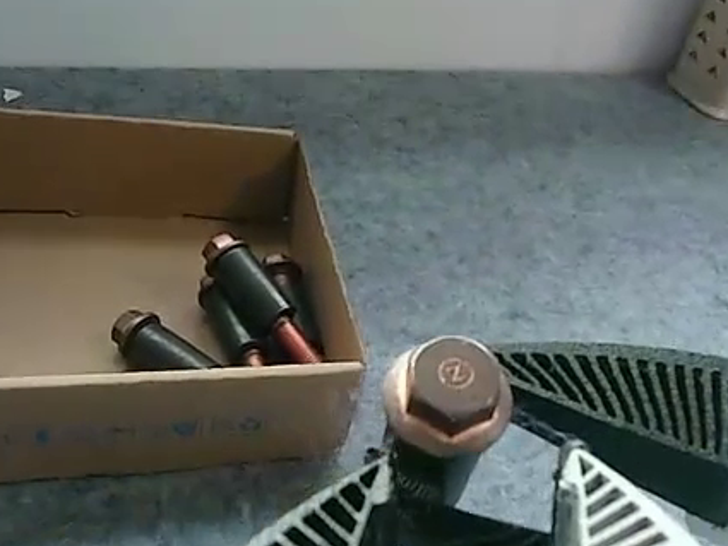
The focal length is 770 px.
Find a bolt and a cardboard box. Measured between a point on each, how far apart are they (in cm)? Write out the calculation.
Bolt: pixel (454, 379), depth ≈ 12.1 cm
Cardboard box: pixel (43, 225), depth ≈ 34.3 cm
Gap across the image ≈ 18.9 cm
Depth gap = 34.3 - 12.1 = 22.2 cm
Straight-line distance = √(gap across the image² + depth gap²) = √(18.9² + 22.2²) = 29.2 cm
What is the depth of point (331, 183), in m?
0.420
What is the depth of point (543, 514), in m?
0.303
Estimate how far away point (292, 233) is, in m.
0.365
